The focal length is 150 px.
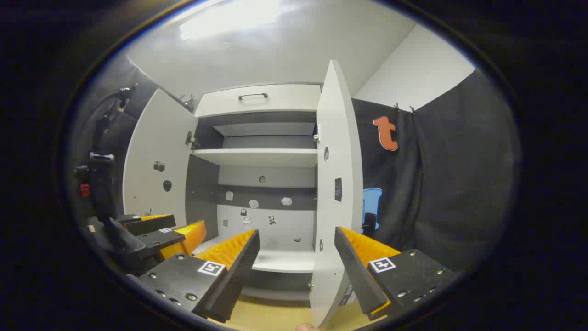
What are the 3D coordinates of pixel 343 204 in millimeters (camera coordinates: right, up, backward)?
(72, -60, -204)

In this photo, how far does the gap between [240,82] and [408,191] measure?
189.0cm

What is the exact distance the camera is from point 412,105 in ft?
2.40

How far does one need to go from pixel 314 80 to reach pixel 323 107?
137.8 centimetres

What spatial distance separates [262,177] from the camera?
71.1cm

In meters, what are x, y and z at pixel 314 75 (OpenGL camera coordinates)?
(0.212, 1.134, -1.272)

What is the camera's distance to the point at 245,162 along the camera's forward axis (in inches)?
24.19

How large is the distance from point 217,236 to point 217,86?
171.8 centimetres

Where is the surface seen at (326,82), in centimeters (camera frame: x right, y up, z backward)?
(7.4, 22.5, -27.8)

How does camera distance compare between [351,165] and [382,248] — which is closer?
[382,248]

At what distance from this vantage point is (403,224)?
624 mm

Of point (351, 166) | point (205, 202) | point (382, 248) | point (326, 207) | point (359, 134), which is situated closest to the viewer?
point (382, 248)

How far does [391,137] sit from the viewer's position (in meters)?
0.72

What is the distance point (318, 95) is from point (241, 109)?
28.1 centimetres

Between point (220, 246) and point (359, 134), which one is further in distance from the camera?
point (359, 134)

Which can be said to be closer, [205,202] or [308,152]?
[308,152]

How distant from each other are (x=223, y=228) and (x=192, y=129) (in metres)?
0.56

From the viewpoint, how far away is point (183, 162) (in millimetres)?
393

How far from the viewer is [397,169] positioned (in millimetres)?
691

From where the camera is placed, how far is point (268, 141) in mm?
697

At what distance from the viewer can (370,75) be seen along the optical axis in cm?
115.3

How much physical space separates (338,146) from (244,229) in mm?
660

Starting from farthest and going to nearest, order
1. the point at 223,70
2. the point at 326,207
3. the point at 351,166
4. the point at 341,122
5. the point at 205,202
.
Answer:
the point at 223,70 → the point at 205,202 → the point at 326,207 → the point at 341,122 → the point at 351,166
